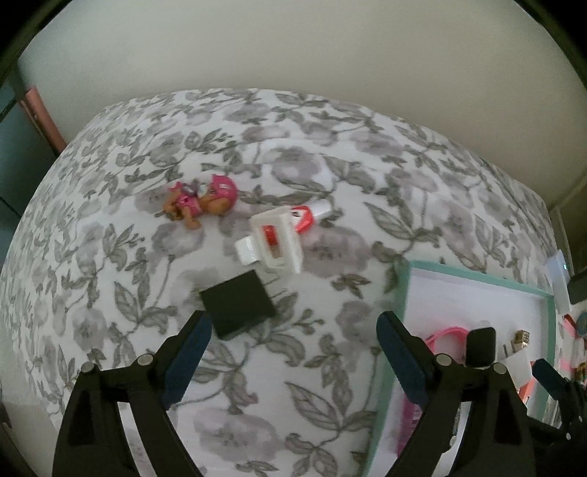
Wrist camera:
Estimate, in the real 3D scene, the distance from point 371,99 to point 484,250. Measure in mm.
Best guess: 320mm.

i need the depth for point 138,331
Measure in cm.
The depth is 17.8cm.

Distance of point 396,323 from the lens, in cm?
Looks like 9.3cm.

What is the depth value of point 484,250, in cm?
21.1cm from the camera.

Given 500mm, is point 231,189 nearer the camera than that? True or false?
True.

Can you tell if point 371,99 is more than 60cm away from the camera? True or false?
False.

